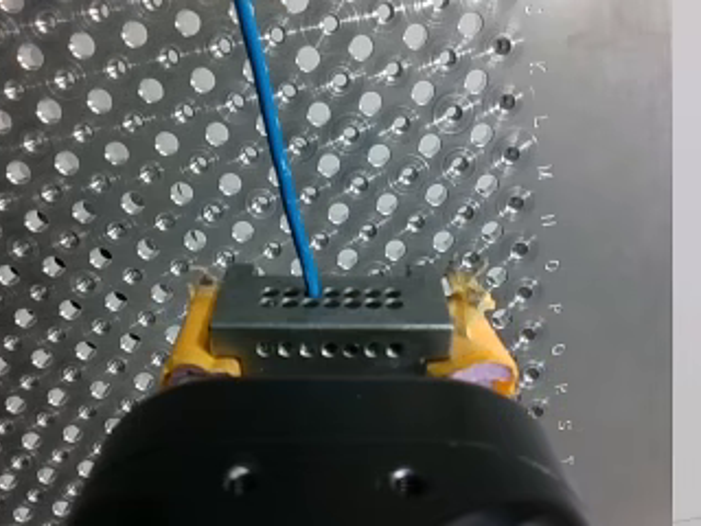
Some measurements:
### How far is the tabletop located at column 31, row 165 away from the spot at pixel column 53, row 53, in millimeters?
44 millimeters

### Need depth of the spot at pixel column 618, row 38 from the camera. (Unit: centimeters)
24.8 centimeters

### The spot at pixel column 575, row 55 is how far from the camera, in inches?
9.8 inches

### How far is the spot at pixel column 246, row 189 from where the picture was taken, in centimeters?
26.3 centimeters

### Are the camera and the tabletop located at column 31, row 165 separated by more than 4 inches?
yes

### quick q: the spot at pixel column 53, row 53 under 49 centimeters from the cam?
yes

